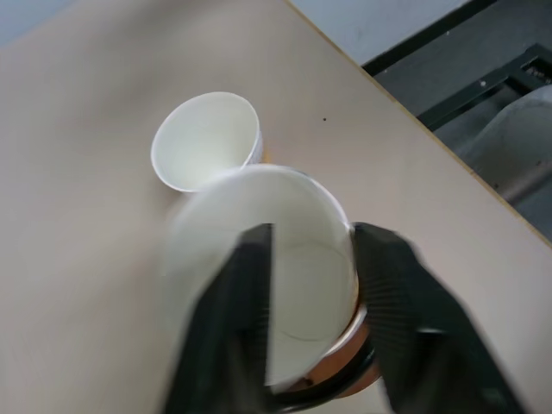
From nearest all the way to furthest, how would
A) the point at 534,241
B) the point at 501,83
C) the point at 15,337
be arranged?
1. the point at 534,241
2. the point at 15,337
3. the point at 501,83

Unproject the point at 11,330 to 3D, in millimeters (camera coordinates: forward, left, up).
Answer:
(298, 236, -109)

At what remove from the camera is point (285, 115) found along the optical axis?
0.310 m

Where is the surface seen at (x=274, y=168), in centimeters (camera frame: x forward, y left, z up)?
(12.5, 0.1, 1.5)

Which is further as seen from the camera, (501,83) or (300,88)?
(501,83)

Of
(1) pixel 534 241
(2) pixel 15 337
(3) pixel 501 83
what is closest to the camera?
(1) pixel 534 241

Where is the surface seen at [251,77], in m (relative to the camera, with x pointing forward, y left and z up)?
(0.338, 0.025, 0.131)

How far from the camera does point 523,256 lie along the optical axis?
8.77 inches

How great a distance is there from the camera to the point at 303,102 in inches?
12.23

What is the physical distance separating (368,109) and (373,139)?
0.031 metres

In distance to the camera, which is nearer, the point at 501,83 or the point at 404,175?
the point at 404,175

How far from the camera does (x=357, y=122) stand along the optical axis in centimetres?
28.9

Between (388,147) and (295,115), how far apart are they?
0.289 feet

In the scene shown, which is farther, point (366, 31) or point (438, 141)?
point (366, 31)

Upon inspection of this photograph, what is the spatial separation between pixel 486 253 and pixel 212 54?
12.51 inches

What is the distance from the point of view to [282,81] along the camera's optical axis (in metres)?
0.326

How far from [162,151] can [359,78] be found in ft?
0.611

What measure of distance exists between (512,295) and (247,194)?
194mm

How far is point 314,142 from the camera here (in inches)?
11.48

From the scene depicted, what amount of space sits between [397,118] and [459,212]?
92 mm

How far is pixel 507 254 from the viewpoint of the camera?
226mm

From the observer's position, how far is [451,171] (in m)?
0.254

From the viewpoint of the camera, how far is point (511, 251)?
0.740ft
